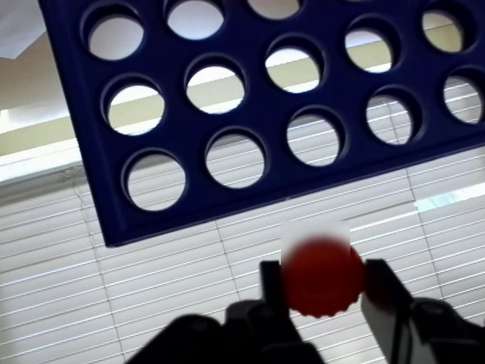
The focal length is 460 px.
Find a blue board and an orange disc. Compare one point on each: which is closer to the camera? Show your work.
Blue board: at (263, 113), depth: about 19.0 cm
Orange disc: at (322, 277), depth: about 15.3 cm
Depths: 15.3 < 19.0
Closer: orange disc
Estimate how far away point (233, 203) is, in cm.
18.7
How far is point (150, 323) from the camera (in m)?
0.708
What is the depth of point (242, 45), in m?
0.191
